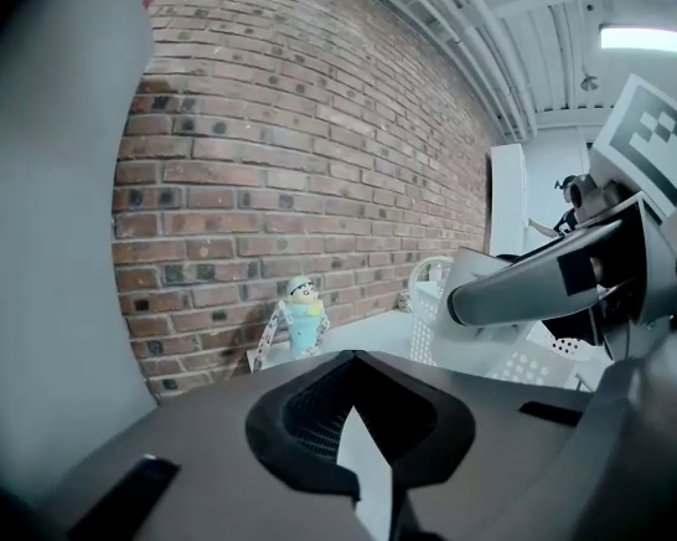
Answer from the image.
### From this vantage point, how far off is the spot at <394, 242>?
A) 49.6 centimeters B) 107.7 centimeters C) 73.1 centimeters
C

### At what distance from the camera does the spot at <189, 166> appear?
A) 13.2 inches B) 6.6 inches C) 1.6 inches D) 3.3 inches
A

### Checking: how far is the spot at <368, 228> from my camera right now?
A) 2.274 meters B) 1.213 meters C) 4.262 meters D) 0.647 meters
D

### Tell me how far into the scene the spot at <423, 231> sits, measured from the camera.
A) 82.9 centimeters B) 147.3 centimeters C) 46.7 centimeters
A

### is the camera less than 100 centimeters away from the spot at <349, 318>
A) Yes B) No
A

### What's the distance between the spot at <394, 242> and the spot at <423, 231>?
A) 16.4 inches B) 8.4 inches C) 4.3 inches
B

